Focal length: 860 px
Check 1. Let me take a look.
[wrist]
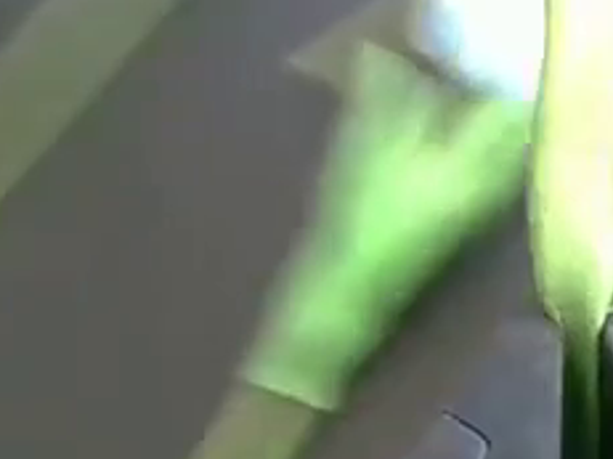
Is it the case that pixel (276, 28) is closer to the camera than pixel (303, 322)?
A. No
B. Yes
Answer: A
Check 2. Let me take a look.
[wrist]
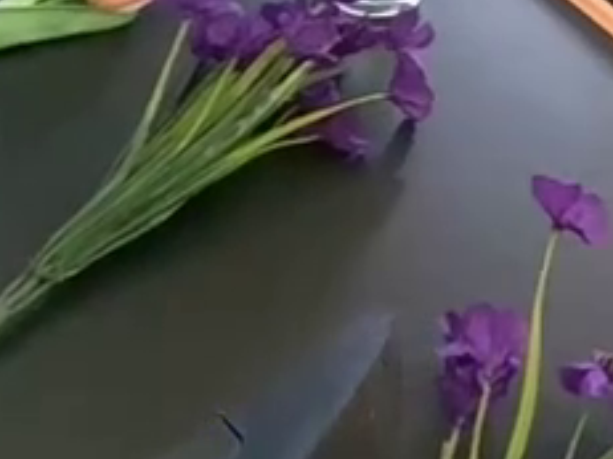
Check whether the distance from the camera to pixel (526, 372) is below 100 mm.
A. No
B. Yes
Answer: A
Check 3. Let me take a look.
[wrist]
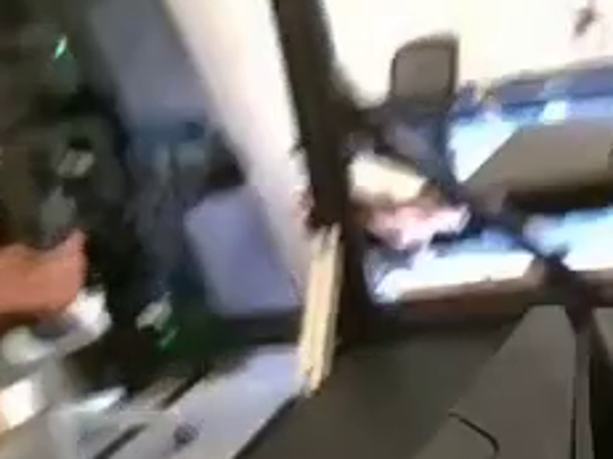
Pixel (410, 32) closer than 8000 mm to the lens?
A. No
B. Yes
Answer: B
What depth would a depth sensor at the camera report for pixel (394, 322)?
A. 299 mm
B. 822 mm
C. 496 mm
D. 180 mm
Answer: B
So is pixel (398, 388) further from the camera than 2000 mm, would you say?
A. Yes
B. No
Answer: B
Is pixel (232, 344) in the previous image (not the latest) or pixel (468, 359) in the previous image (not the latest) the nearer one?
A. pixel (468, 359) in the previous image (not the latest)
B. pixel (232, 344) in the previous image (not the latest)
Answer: A
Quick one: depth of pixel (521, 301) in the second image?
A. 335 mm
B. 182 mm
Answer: A
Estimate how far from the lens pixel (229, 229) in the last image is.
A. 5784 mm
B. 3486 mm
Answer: B
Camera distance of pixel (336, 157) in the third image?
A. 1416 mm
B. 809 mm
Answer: B
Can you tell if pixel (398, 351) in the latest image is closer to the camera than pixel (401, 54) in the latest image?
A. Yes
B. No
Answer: A
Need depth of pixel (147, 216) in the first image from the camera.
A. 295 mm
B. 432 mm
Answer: A
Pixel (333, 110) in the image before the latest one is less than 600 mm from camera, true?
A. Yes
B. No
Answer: A
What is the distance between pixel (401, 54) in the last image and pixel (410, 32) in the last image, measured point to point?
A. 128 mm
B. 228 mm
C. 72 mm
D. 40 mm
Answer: A
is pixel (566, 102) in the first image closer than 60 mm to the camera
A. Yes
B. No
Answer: B
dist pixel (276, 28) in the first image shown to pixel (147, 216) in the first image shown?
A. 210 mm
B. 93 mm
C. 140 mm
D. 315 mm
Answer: B
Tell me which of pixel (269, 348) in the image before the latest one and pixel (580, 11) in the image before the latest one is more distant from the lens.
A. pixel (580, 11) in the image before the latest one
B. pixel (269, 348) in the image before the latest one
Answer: A
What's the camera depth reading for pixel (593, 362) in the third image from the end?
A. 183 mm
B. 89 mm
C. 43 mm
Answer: B
